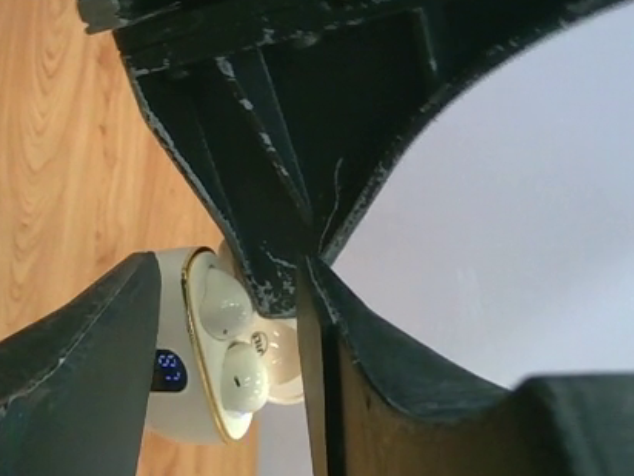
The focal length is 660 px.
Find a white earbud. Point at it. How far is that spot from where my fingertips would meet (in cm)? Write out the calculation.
Where the fingertips would meet: at (228, 275), depth ≈ 14.9 cm
White earbud: at (245, 379), depth ≈ 16.7 cm
Forward = object depth - fingertip depth = 16.7 - 14.9 = 1.8 cm
Right of the fingertips ≈ 0.4 cm
Down from the fingertips ≈ 2.9 cm
Straight-line distance = sqrt(forward^2 + right^2 + down^2) = sqrt(1.8^2 + 0.4^2 + 2.9^2) = 3.4 cm
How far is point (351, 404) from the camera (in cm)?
8.4
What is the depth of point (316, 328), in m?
0.12
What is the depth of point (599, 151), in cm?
60.3
